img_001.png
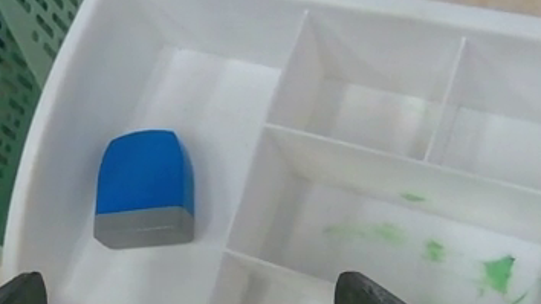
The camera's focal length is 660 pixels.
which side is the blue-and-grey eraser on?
Left
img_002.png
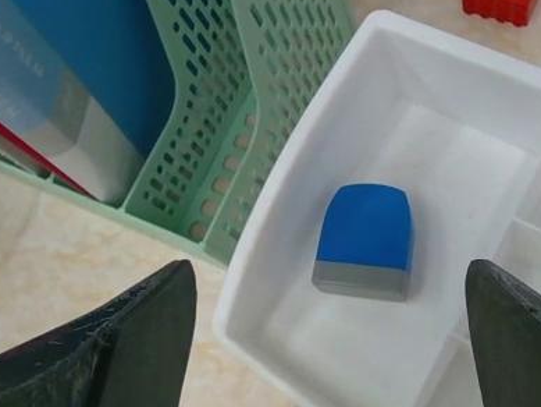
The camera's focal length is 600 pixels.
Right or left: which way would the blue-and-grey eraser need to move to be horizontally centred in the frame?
Left
